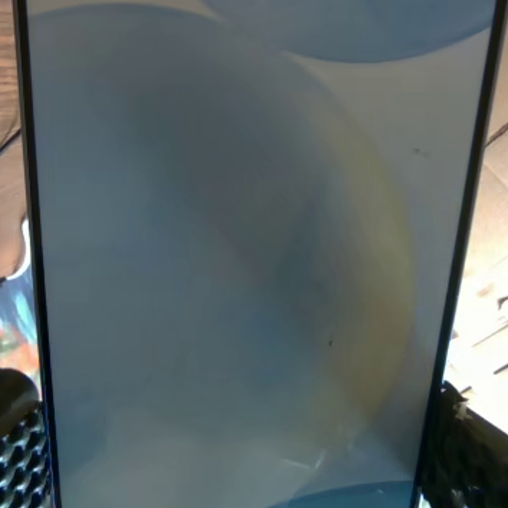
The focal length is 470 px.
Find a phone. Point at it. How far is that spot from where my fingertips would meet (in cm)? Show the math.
Where the fingertips would meet: pixel (214, 424), depth ≈ 9.5 cm
Phone: pixel (254, 131), depth ≈ 7.5 cm
Ahead = object depth - fingertip depth = 7.5 - 9.5 = -2.0 cm
Right of the fingertips ≈ 0.7 cm
Down from the fingertips ≈ -5.4 cm
Straight-line distance = √(ahead² + right² + down²) = √((-2.0)² + 0.7² + (-5.4)²) = 5.8 cm
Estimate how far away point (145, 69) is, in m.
0.072
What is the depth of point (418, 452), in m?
0.090
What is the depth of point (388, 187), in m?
0.077
